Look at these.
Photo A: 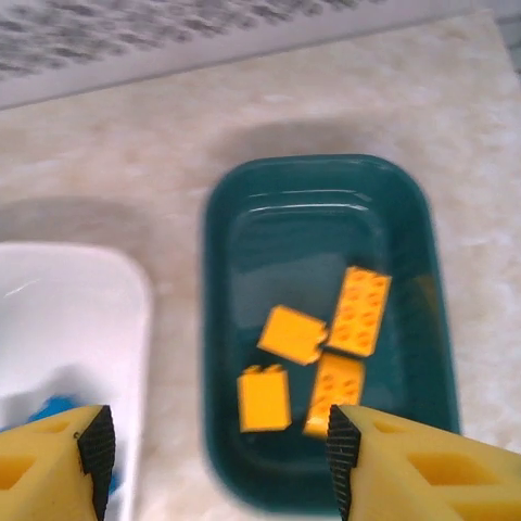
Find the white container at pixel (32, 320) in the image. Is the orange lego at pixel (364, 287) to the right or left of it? Right.
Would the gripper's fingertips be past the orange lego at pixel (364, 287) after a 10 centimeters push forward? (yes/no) No.
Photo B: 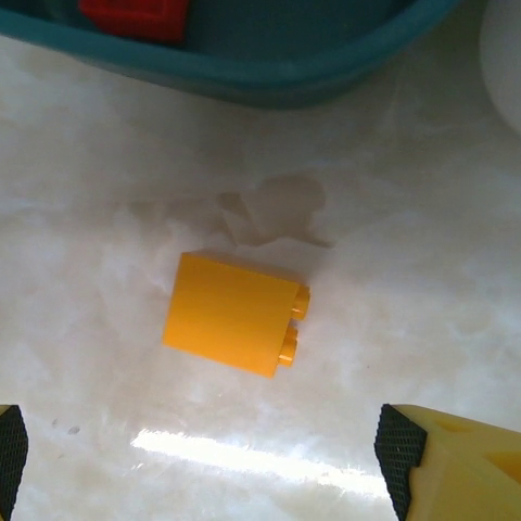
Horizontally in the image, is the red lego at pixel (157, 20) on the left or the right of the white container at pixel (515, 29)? Left.
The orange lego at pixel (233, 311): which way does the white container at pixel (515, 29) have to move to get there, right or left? Left.
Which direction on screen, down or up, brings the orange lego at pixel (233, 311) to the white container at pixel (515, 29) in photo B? Up.
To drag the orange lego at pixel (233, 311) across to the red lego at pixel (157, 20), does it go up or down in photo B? Up.
